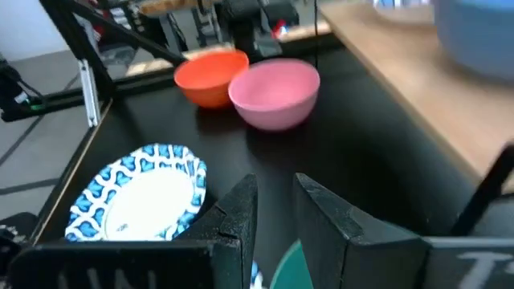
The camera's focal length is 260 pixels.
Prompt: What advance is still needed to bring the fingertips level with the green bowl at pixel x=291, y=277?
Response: Approx. 6cm

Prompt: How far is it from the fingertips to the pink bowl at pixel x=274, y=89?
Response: Approx. 41cm

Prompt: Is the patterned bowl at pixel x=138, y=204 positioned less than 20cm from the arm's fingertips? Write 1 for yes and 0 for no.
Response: 0

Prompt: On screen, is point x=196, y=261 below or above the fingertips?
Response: Below

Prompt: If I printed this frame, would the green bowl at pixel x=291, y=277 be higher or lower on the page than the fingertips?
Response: Lower

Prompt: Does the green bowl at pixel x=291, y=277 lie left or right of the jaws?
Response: Right

